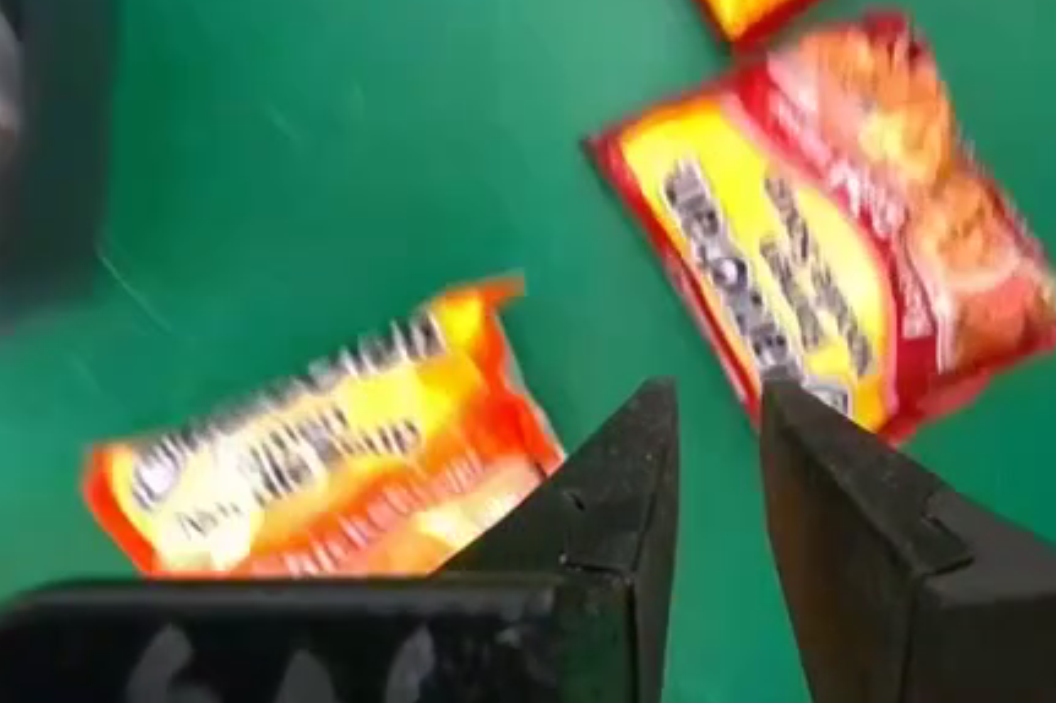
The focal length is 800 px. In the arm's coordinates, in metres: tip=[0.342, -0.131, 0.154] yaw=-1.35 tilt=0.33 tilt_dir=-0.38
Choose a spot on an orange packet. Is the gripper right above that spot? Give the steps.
Orange packet: at (324, 466)
Spot straight below the gripper: (592, 296)
Gap right in the image ≈ -0.075 m
Gap up in the image ≈ -0.038 m
Image right, in the arm's axes = (cos(yaw), sin(yaw)) = (cos(-1.35), sin(-1.35)) = (0.219, -0.976)
Image up, in the arm's axes = (-sin(yaw), cos(yaw)) = (0.976, 0.219)
Move = gap right · image right + gap up · image up = -0.075 · (0.219, -0.976) + (-0.038) · (0.976, 0.219) = (-0.054, 0.065) m
Target = tip + move = (0.342, -0.131) + (-0.054, 0.065) = (0.288, -0.066) m
Distance to move = √((-0.054)² + 0.065²) = 0.085 m
Lined up (within 0.02 m)? 0.085 ≥ 0.02, so no
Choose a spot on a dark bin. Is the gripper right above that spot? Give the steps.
Dark bin: at (50, 96)
Spot straight below the gripper: (592, 296)
Gap right in the image ≈ -0.138 m
Gap up in the image ≈ 0.057 m
Image right, in the arm's axes = (cos(yaw), sin(yaw)) = (cos(-1.35), sin(-1.35)) = (0.219, -0.976)
Image up, in the arm's axes = (-sin(yaw), cos(yaw)) = (0.976, 0.219)
Move = gap right · image right + gap up · image up = -0.138 · (0.219, -0.976) + 0.057 · (0.976, 0.219) = (0.025, 0.147) m
Target = tip + move = (0.342, -0.131) + (0.025, 0.147) = (0.367, 0.016) m
Distance to move = √(0.025² + 0.147²) = 0.149 m
Lined up (within 0.02 m)? 0.149 ≥ 0.02, so no
